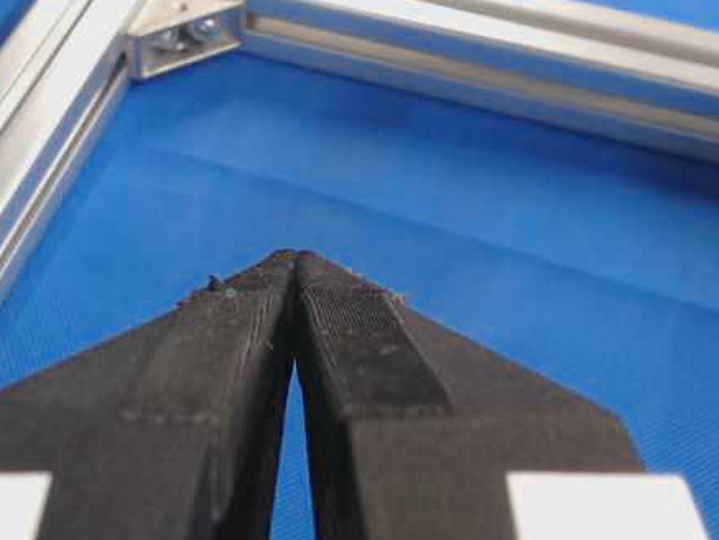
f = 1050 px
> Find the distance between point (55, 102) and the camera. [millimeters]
281
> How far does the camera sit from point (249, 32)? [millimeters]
333
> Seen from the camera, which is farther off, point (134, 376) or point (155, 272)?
point (155, 272)
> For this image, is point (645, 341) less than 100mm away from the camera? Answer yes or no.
no
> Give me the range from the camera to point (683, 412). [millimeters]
275
